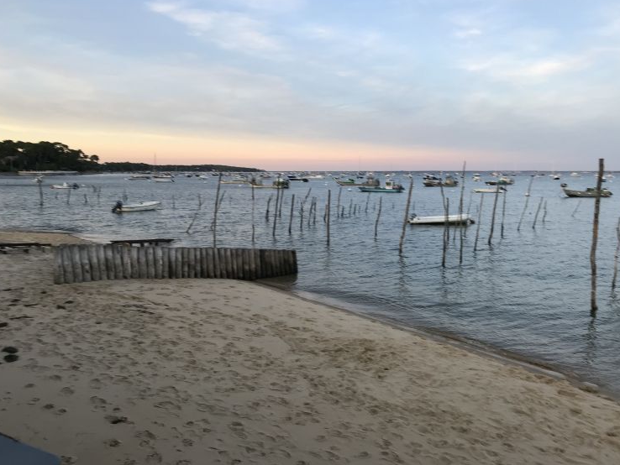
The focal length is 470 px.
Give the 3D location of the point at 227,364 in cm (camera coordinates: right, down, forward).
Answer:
(-131, 210, 747)

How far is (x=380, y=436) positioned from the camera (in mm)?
5527

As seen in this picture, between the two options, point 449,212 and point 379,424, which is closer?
point 379,424

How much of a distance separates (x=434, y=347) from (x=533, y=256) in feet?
61.3

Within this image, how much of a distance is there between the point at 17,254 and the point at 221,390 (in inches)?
539

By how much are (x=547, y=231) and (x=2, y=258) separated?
3633 centimetres

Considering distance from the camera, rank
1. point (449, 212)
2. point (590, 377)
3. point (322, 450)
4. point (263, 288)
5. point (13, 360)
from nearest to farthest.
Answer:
point (322, 450) < point (13, 360) < point (590, 377) < point (263, 288) < point (449, 212)

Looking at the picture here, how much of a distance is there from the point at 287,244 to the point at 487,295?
49.2ft

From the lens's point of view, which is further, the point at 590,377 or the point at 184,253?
the point at 184,253

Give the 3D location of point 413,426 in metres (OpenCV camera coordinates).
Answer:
(1.30, 2.45, 5.87)

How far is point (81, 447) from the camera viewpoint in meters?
4.66

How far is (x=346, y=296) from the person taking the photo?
1652 cm

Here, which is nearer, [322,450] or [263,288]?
[322,450]

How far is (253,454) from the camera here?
486 cm

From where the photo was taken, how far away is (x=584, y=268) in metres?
22.4

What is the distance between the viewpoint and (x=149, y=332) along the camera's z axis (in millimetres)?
8704

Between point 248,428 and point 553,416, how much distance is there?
4396mm

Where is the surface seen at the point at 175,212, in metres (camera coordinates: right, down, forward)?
(-14.49, -2.11, 50.78)

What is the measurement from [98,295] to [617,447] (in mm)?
10592

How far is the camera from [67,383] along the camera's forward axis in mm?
6136

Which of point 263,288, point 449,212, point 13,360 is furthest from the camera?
point 449,212

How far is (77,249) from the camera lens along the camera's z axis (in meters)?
13.4

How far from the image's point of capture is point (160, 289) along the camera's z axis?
12.9 meters
